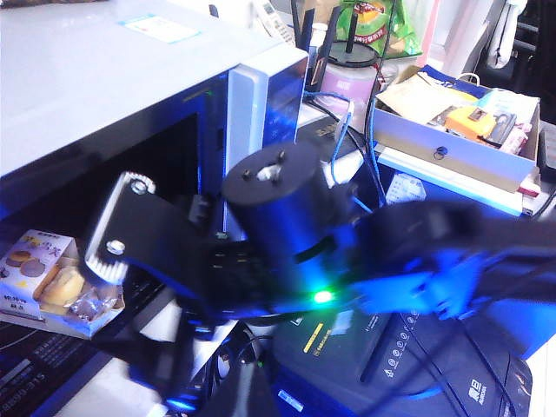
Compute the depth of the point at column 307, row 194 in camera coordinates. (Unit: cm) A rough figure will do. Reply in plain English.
In this image, the depth of the point at column 307, row 194 is roughly 21 cm.
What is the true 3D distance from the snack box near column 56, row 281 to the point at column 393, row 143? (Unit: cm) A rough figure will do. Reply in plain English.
The snack box near column 56, row 281 and the point at column 393, row 143 are 63 cm apart.
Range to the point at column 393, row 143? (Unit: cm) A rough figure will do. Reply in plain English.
The range from the camera to the point at column 393, row 143 is 78 cm.
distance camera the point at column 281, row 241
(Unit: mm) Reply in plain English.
The z-distance from the camera to the point at column 281, row 241 is 214 mm.
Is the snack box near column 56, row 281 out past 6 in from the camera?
Yep
